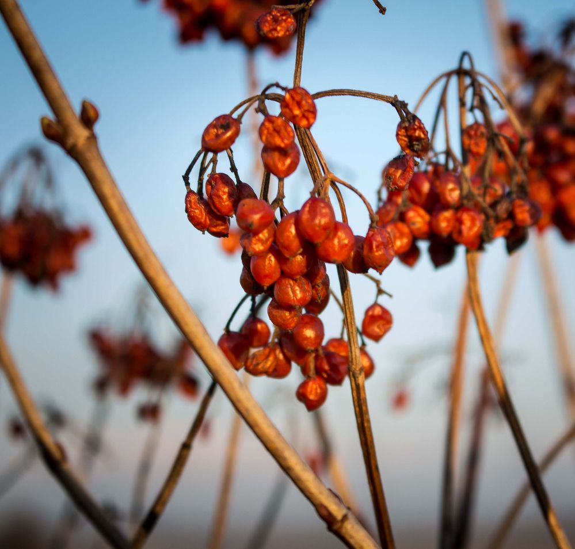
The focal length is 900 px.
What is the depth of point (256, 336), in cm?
20.2
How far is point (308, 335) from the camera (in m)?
0.19
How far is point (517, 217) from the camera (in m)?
0.23
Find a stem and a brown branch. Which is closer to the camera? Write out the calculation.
Stem: pixel (365, 416), depth ≈ 16.8 cm
Brown branch: pixel (172, 474), depth ≈ 20.3 cm
Comparison: 16.8 < 20.3
Answer: stem
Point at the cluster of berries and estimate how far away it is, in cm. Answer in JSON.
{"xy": [290, 255], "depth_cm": 17.4}
